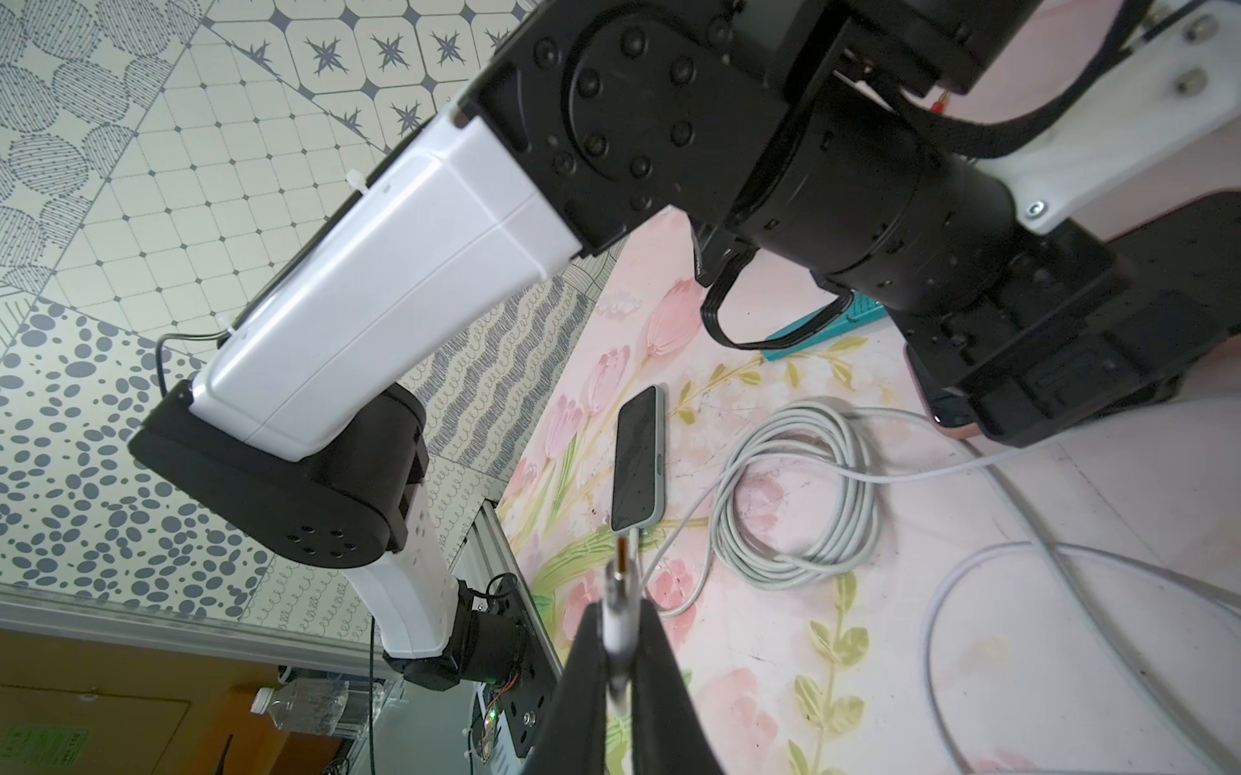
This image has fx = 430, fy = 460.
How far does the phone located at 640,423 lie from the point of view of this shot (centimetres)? Somewhere near 49.0 cm.
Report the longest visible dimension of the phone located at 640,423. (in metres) About 0.145 m, I think.
